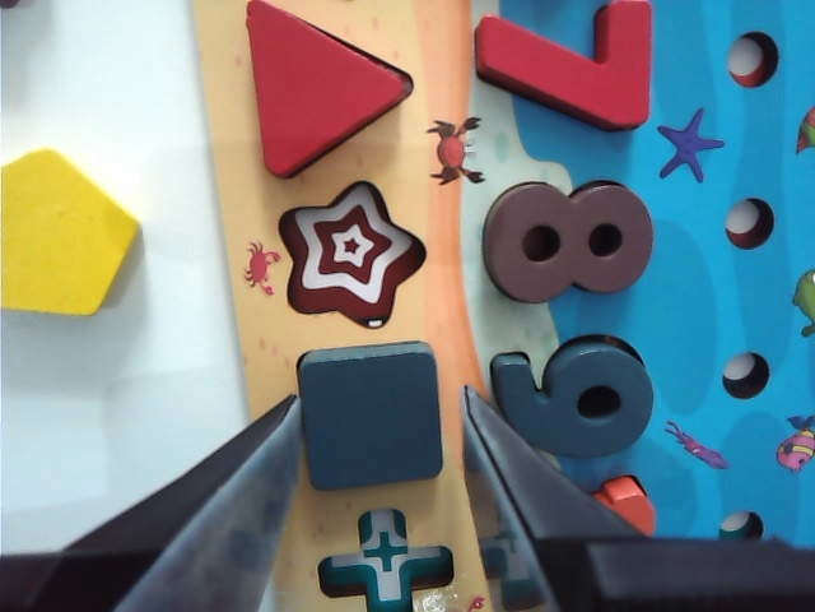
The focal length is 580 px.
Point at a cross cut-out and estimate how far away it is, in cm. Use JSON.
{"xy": [386, 560], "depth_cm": 15.2}
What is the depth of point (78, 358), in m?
0.141
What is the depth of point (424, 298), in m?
0.142
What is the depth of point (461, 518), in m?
0.151
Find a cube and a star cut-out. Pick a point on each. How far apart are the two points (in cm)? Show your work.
Cube: pixel (371, 415), depth ≈ 13.2 cm
Star cut-out: pixel (352, 249), depth ≈ 14.2 cm
Difference in the image plane ≈ 3.9 cm
Depth difference = 14.2 − 13.2 = 1.0 cm
Total distance = √(difference in the image plane² + depth difference²) = √(3.9² + 1.0²) = 4.0 cm
